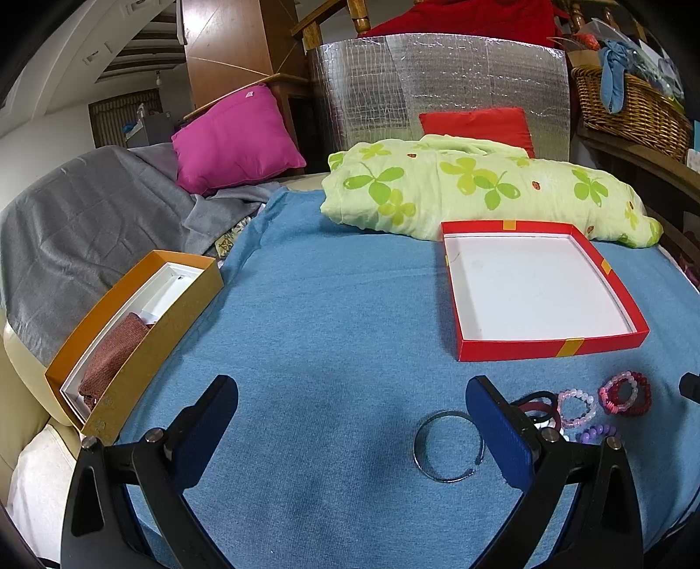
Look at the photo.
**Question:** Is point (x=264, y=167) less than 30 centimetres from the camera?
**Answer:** no

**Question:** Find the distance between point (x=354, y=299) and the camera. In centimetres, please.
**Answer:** Roughly 35.4 centimetres.

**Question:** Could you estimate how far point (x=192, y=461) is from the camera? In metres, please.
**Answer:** The camera is 0.062 metres from point (x=192, y=461).

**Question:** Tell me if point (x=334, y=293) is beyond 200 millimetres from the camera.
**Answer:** yes

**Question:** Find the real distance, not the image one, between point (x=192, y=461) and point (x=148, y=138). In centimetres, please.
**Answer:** I get 450.0 centimetres.

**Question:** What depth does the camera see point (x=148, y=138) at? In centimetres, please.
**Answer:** The depth is 254.5 centimetres.

